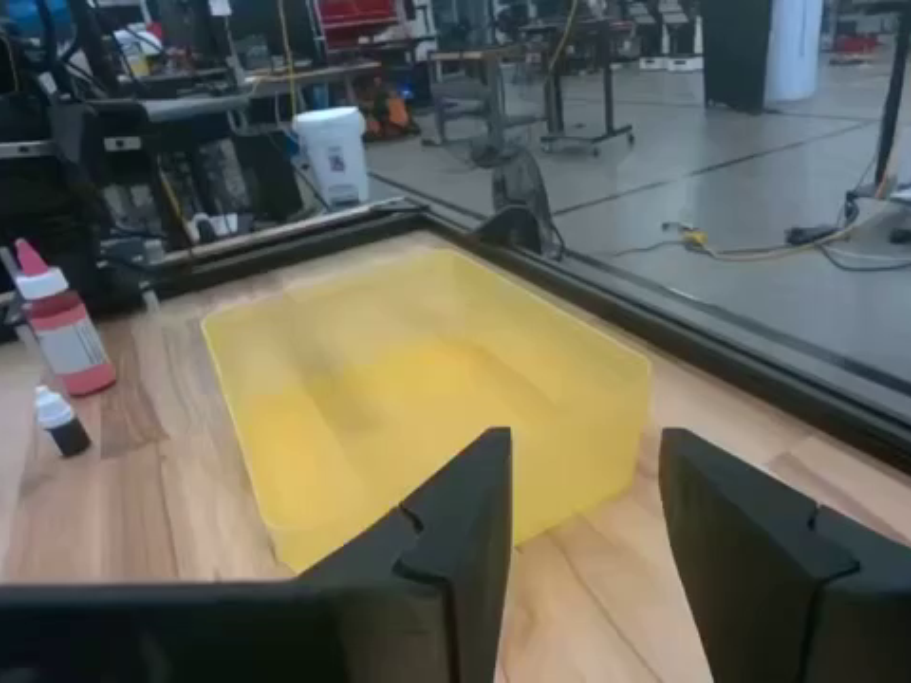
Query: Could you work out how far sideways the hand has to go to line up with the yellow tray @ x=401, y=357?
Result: For the fingers to line up with the yellow tray @ x=401, y=357, the hand should shift 10.9 centimeters left.
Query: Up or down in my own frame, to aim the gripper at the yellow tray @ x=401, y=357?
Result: For pointing at the yellow tray @ x=401, y=357, the required vertical shift in the gripper's frame is down.
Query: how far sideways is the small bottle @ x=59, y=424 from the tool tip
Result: The lateral move that lines the hand up with the small bottle @ x=59, y=424 is 30.9 centimeters left.
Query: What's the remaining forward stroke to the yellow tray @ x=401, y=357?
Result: The axial distance from the jaws to the yellow tray @ x=401, y=357 is 34.3 centimeters.
